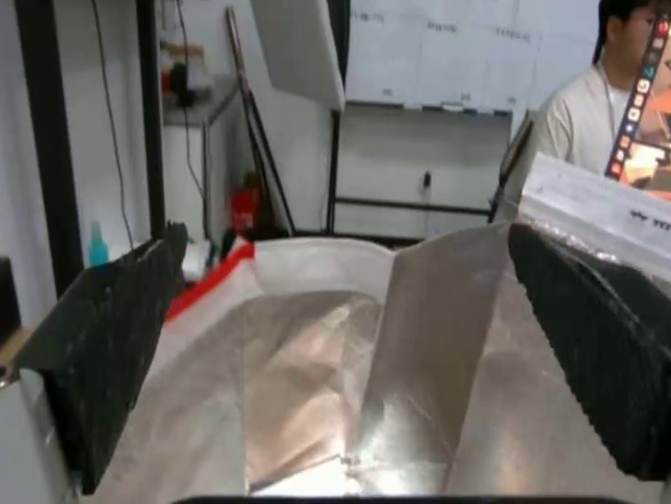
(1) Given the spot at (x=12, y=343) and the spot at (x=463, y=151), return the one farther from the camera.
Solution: The spot at (x=463, y=151)
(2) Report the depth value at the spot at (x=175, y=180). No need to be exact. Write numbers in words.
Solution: One hundred sixty-eight centimetres
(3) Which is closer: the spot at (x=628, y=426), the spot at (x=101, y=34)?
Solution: The spot at (x=628, y=426)
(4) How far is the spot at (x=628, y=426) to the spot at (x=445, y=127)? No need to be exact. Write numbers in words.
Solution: Three hundred centimetres
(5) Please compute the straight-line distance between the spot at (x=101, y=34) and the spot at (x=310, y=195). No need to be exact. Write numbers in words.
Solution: Two hundred six centimetres
